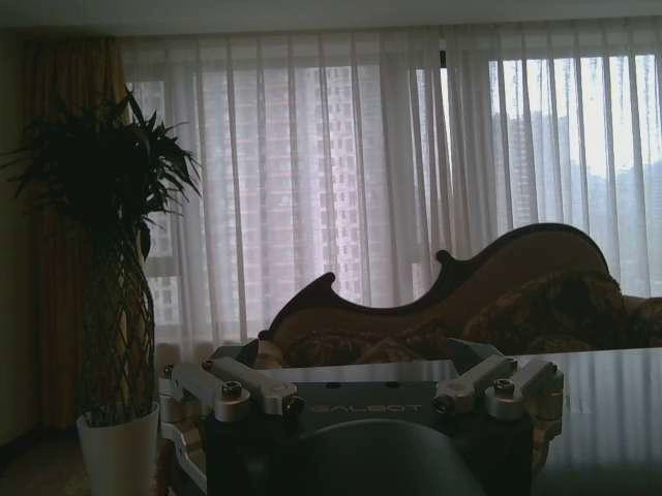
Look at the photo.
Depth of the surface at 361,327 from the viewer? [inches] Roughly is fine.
Its depth is about 72 in.
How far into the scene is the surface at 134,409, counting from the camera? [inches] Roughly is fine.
Roughly 70 in.
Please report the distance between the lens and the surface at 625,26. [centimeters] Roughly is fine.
It's about 258 cm away.
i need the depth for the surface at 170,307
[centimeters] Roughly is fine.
Estimated at 251 cm.
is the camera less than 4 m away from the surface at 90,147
yes
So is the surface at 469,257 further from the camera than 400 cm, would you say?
no
